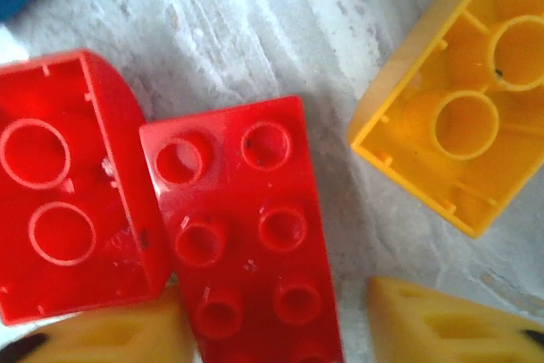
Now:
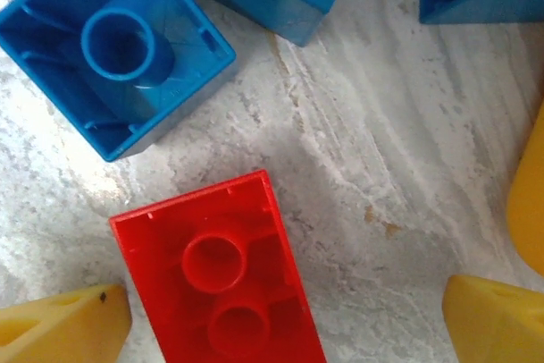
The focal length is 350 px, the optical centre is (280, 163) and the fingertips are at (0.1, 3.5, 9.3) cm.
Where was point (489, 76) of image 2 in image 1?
out of view
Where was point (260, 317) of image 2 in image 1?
[89, 221]
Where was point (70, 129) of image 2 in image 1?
out of view
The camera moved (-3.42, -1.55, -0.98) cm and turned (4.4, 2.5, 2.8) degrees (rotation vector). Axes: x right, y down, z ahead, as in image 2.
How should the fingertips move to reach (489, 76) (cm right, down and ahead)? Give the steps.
Same point in image 1: out of view, so can't triangulate
Depth by eye ≈ 9.2 cm
Right of the camera = (x - centre x) × depth / focal length = (489 - 280) × 9.2 / 350 = 5.5 cm
Down from the camera = (y - centre y) × depth / focal length = (76 - 163) × 9.2 / 350 = -2.3 cm
From the fingertips = (right, down, depth) - fingertips = (5.5, -2.3, 9.2) - (0.1, 3.5, 9.3) = (5.4, -5.8, -0.1) cm
Between the fingers? no
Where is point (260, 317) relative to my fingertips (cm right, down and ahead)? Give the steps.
Same point in image 1: (89, 221)
Lens distortion: small
Corrected for the turn = (89, 221) rotated by (-4.4, -2.5, -2.8) degrees = (69, 261)
Parallax in x = 69 - 260 = -191 px
Pixels from centre = 69 - 280 = -211 px
Depth = (focal length × move right - pixels from centre × move ahead) / parallax = (350 × (-3.42) - (-211) × (-0.98)) / (-191) = (-1197 - 206.78) / (-191) = -1403.78 / (-191) = 7.3 cm
Right of the camera = (x - centre x) × depth / focal length = (260 - 280) × 7.3 / 350 = -0.4 cm
Down from the camera = (y - centre y) × depth / focal length = (317 - 163) × 7.3 / 350 = 3.2 cm
From the fingertips = (right, down, depth) - fingertips = (-0.4, 3.2, 7.3) - (0.1, 3.5, 9.3) = (-0.5, -0.3, -2.0) cm
Between the fingers? maybe
